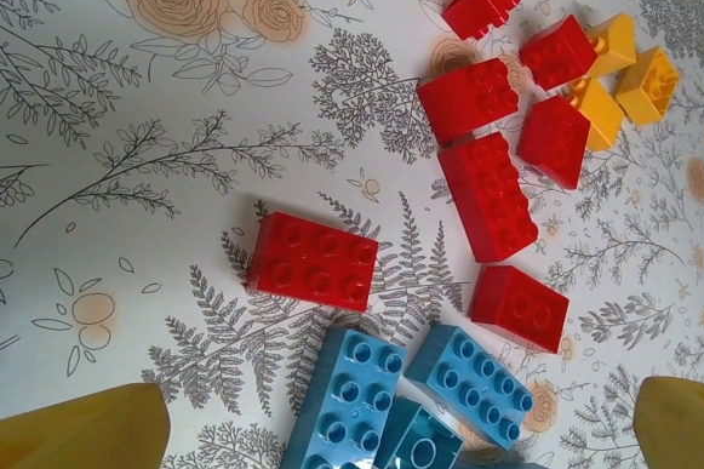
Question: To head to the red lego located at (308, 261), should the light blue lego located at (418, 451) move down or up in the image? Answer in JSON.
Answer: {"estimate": "up"}

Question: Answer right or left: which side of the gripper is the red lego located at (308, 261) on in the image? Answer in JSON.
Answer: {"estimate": "left"}

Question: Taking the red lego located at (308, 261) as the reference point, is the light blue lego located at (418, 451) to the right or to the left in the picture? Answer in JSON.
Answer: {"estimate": "right"}

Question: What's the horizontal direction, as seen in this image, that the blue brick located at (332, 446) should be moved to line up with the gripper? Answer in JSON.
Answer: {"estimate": "right"}

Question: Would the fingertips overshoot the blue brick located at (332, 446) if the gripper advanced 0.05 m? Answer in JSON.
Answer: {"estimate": false}

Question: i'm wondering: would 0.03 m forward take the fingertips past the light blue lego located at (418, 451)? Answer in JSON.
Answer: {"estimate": false}

